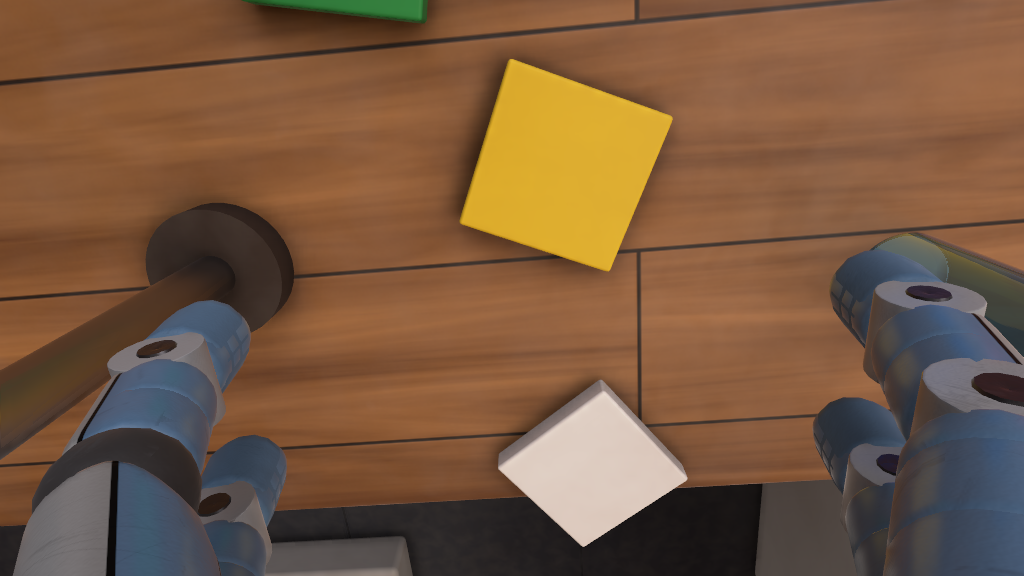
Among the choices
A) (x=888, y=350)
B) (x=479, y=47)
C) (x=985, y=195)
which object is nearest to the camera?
(x=888, y=350)

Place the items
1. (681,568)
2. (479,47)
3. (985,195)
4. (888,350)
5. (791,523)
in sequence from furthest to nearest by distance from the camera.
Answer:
(681,568)
(791,523)
(985,195)
(479,47)
(888,350)

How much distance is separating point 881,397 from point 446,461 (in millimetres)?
283

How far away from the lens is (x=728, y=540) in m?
1.443

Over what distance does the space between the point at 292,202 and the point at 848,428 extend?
0.945 ft

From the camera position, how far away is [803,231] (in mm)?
317

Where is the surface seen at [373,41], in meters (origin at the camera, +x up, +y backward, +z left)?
(0.126, -0.286, 0.071)

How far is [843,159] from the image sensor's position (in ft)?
0.992

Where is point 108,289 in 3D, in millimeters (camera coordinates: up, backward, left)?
(-1, -337, 244)

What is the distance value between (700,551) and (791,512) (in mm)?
339

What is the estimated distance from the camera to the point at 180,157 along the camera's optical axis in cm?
30.9

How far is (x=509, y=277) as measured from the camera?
0.330 meters

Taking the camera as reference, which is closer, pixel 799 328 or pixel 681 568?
pixel 799 328

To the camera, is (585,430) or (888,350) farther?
(585,430)

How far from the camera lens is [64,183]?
315mm

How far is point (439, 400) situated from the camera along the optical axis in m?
0.360

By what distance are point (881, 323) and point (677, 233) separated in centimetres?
22.4

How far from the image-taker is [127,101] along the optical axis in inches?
11.76

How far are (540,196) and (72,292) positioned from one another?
0.949 ft

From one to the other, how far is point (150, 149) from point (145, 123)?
14 mm

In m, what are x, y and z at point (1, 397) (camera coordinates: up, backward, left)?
(-0.035, -0.178, 0.162)

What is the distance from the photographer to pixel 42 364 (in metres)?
0.195

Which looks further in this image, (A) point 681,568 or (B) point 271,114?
(A) point 681,568
